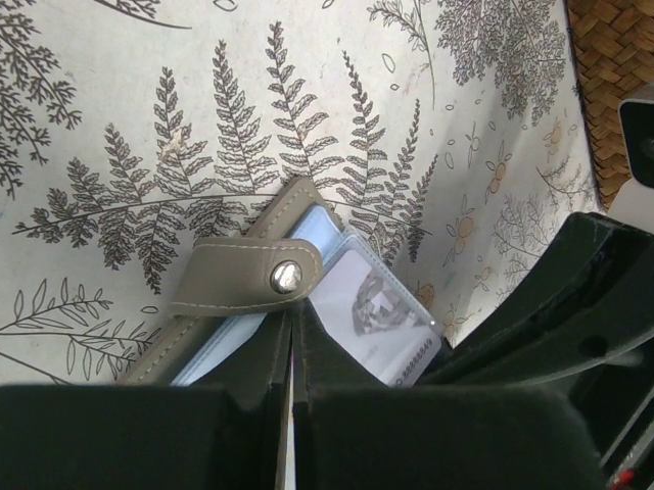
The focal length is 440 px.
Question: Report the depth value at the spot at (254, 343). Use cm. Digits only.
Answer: 9.9

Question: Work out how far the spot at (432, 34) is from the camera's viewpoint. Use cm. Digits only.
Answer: 17.3

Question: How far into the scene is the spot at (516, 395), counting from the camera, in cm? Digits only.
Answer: 3.4

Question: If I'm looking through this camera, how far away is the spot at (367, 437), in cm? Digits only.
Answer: 3.1

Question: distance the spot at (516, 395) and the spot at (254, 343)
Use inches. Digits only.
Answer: 2.9

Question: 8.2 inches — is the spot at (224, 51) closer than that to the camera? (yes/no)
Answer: yes

